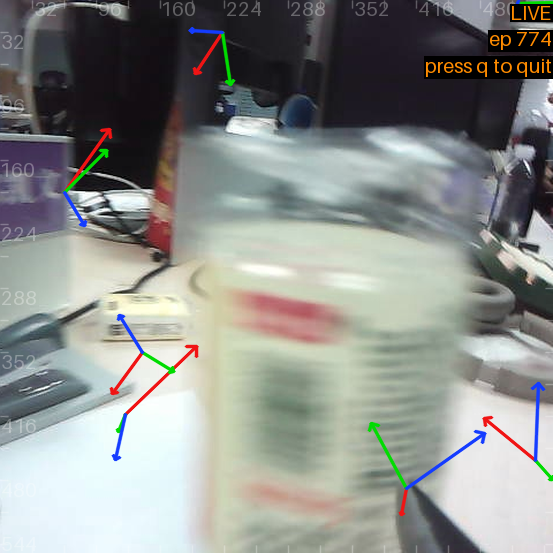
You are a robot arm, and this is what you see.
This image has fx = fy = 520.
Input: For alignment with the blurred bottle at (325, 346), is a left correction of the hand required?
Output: no
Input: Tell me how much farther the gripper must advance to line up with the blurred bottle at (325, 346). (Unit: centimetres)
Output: Ignoring sideways offset, the blurred bottle at (325, 346) is ahead of the fingertips along the gripper's axis by 1.7 cm.
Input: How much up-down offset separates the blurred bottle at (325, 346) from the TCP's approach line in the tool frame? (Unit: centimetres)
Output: The vertical component of the blurred bottle at (325, 346)'s offset from the gripper axis, in the wrist image, is 1.9 cm up.
